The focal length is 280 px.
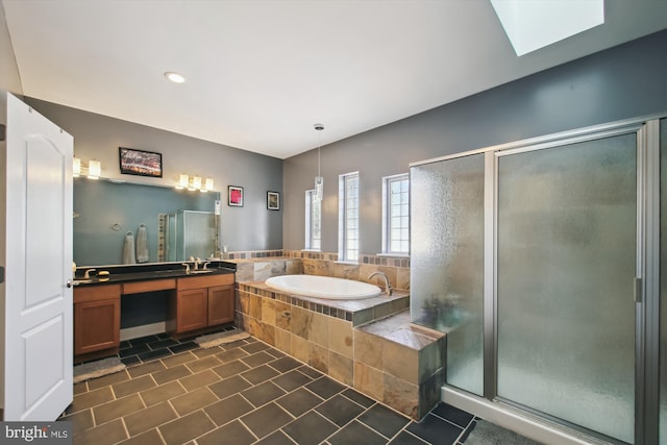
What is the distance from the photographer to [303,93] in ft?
9.09

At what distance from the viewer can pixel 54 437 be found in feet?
5.62

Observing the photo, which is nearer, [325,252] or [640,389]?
[640,389]

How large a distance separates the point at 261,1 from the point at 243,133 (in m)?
2.44

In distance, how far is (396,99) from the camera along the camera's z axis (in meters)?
2.92

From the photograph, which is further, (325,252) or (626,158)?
(325,252)

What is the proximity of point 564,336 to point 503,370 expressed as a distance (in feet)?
1.62

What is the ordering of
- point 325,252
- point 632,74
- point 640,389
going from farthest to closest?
1. point 325,252
2. point 632,74
3. point 640,389

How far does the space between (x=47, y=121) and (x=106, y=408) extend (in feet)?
7.04

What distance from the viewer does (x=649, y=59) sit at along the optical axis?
1935mm

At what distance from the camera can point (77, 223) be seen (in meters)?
3.21

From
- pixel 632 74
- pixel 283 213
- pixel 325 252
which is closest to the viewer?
pixel 632 74

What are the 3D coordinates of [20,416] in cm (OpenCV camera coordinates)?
(-184, 114, 162)

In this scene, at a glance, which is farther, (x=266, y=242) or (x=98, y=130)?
(x=266, y=242)

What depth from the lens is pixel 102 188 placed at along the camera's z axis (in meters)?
3.37

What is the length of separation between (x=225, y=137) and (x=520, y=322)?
4121 mm

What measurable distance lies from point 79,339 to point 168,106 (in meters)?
2.57

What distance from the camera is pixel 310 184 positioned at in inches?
188

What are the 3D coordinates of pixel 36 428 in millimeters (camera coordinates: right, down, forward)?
(-1818, 1265, 1690)

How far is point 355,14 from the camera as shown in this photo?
176 cm

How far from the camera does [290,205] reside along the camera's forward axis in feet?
16.9

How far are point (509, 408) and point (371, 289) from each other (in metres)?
1.69

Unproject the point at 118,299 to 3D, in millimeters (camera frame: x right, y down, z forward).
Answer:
(-2326, 834, 2980)
